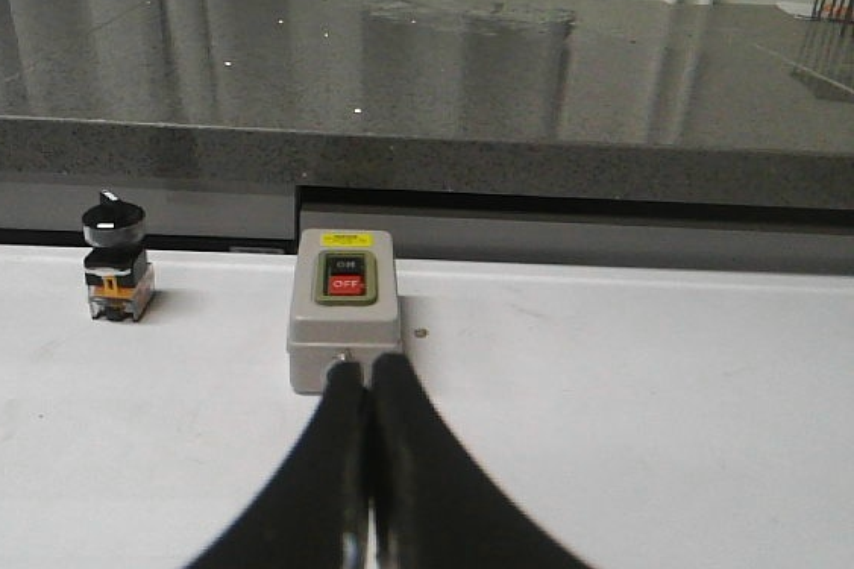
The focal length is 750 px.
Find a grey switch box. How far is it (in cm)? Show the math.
Pixel: (346, 298)
Opposite edges: (290, 311), (398, 311)
Size in the image = 398 - 290 = 108 px
Actual size ~ 5.6 cm
Distance = focal length * actual size / size in the image = 750 * 5.6 / 108 = 38.9 cm
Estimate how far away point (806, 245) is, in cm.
53.7
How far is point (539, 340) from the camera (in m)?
0.455
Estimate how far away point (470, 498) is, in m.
0.075
